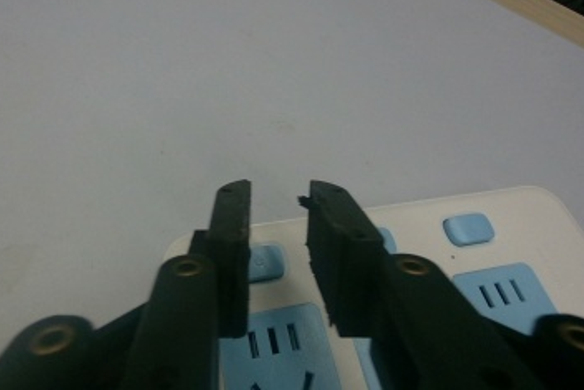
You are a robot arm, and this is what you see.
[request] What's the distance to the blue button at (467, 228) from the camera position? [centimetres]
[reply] 13.6cm
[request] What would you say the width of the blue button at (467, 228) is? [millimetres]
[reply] 12mm
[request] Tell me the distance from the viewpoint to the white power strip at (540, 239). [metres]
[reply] 0.140m
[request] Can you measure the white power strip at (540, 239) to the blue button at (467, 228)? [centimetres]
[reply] 3.1cm
